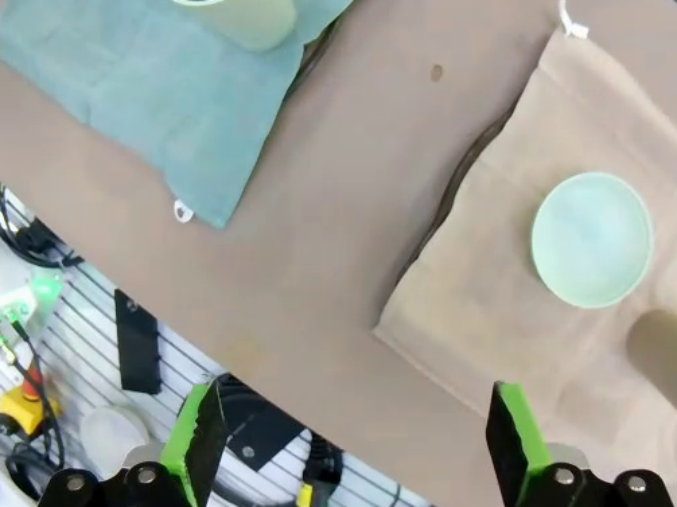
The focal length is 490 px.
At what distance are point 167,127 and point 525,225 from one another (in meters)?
0.349

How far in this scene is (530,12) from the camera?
40.0 centimetres

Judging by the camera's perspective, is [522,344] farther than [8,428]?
No

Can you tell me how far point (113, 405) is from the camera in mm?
662

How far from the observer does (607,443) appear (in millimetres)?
432

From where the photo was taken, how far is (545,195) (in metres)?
0.406

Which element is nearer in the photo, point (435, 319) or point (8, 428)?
point (435, 319)

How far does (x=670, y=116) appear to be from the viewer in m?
0.394

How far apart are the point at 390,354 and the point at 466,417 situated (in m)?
0.103

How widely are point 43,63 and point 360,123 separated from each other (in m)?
0.364

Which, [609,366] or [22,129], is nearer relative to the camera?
[609,366]

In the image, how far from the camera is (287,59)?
1.366 ft

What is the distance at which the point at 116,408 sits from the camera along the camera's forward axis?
2.038 feet

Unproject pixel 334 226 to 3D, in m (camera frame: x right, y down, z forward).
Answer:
(-0.004, -0.025, 0.448)

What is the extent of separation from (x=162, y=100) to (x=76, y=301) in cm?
37.1

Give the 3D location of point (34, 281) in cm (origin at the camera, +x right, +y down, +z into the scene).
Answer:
(-45.8, 4.2, 63.6)

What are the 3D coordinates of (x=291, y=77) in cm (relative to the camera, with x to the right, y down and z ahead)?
(-4.2, -15.7, 41.4)

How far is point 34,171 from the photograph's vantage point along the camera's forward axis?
0.481 metres

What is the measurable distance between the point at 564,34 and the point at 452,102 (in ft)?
0.413

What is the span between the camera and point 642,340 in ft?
1.281

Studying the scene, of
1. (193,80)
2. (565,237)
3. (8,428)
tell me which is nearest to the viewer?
(565,237)

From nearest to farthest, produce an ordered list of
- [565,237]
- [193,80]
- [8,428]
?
[565,237], [193,80], [8,428]

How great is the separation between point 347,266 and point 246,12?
0.792ft
